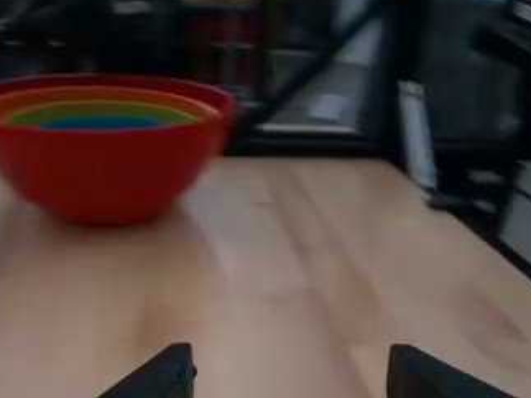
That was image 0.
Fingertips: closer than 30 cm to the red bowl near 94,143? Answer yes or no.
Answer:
no
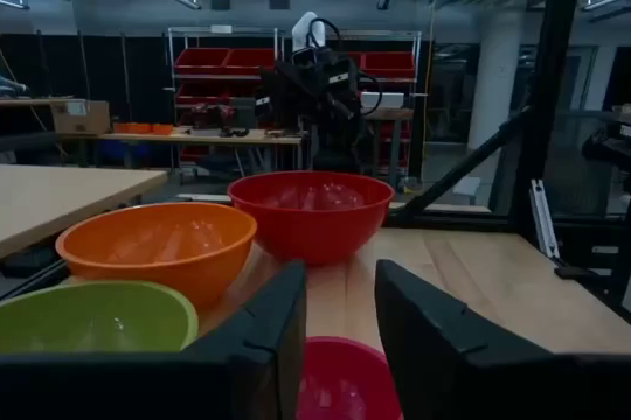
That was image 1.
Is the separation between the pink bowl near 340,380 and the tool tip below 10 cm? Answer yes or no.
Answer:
no
